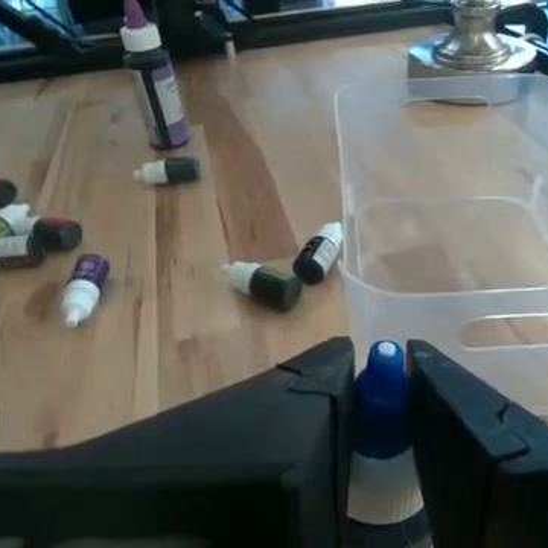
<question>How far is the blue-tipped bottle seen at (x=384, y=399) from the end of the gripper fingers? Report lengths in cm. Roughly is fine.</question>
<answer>2</answer>
